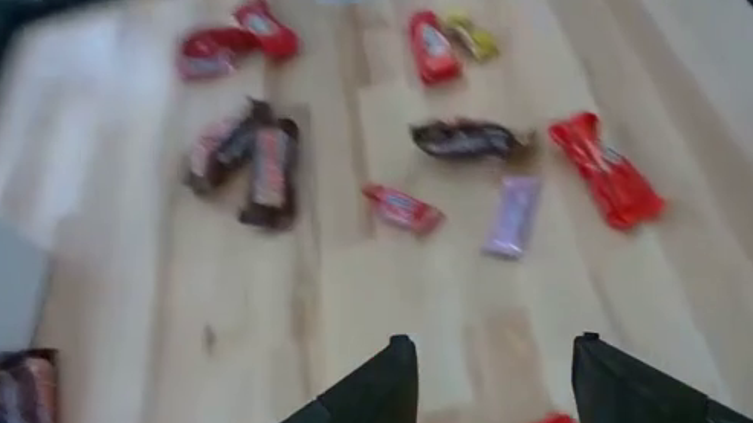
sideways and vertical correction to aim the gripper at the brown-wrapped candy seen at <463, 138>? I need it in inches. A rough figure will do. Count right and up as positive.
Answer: (0, 1)
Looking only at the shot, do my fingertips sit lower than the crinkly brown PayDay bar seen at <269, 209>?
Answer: yes
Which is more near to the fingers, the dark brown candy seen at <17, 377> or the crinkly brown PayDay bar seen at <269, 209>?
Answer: crinkly brown PayDay bar
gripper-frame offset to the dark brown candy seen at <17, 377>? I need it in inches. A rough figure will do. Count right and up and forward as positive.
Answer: (-12, -5, 7)
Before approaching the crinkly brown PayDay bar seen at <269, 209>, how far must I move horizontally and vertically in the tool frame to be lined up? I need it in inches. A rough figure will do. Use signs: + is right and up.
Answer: (-6, -1)
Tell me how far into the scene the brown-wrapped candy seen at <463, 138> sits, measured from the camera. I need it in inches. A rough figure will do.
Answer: 14
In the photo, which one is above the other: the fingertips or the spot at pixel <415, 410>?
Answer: the fingertips
